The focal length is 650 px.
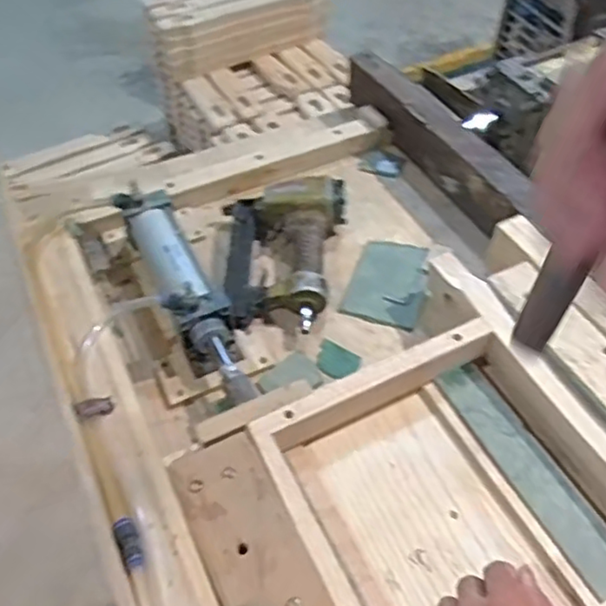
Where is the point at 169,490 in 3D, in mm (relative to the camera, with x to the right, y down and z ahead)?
(-114, 160, 555)

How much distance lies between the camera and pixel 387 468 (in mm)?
629

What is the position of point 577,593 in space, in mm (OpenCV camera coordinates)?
(230, 244, 545)

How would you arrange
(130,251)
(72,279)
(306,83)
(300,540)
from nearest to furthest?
(300,540), (72,279), (130,251), (306,83)

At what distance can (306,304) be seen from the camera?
0.741 meters

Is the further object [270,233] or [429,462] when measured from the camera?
[270,233]

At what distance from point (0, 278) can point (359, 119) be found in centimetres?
57.3

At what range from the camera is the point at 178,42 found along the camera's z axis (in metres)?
1.654

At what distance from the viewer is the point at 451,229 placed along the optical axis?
865 mm

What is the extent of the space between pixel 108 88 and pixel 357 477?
226.0cm

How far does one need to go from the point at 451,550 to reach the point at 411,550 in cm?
3.5

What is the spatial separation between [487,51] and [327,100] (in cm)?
122.2

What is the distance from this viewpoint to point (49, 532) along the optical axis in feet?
1.460

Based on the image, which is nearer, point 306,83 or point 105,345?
point 105,345

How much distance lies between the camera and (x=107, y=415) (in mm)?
588

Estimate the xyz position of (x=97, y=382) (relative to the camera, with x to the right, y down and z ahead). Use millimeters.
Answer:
(-195, 75, 616)

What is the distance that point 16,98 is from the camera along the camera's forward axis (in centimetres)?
245.9

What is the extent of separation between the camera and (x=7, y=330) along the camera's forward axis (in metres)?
0.574

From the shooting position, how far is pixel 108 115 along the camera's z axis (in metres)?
2.441

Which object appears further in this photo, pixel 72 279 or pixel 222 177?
pixel 222 177

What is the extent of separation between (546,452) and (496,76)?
0.567m

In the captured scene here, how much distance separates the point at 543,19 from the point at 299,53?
77.4cm

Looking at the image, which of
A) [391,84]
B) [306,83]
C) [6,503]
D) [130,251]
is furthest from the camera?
[306,83]
